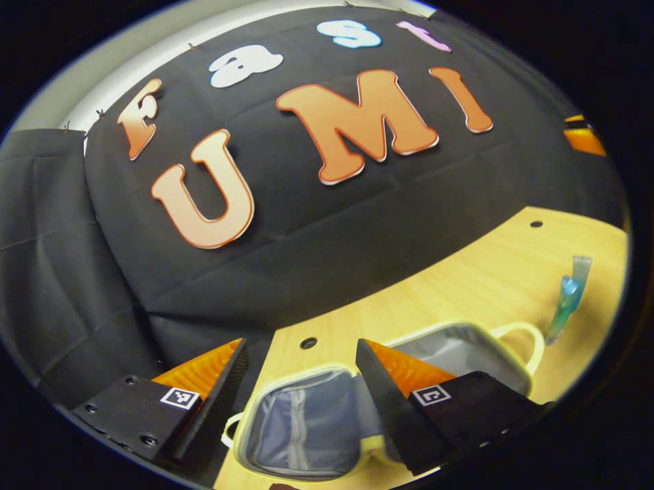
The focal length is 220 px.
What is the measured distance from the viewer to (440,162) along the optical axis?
560 millimetres

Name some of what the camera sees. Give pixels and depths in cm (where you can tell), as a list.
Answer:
- suitcase (336, 401): 29.1 cm
- wooden table (464, 286): 52.0 cm
- blue-green skin care bottle (567, 299)

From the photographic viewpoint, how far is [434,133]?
52.0 centimetres

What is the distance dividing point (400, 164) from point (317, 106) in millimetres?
290

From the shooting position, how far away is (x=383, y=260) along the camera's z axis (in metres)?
0.661

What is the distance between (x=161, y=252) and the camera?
0.587 meters

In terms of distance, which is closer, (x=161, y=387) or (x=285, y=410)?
(x=161, y=387)

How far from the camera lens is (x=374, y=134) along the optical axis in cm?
51.7

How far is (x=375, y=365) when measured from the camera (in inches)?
4.21

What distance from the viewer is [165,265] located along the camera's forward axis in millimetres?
600

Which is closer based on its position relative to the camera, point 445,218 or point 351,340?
point 351,340

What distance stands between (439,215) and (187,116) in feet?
2.836

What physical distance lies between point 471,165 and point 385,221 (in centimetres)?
38.6

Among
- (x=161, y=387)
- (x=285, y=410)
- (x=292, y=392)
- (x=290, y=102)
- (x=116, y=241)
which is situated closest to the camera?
(x=161, y=387)

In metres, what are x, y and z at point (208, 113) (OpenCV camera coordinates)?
(-0.332, -0.450, 0.465)

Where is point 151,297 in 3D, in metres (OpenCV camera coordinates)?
(-0.674, 0.234, 0.622)

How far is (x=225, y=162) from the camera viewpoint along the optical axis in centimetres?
51.4

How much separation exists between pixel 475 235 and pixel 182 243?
100.2cm
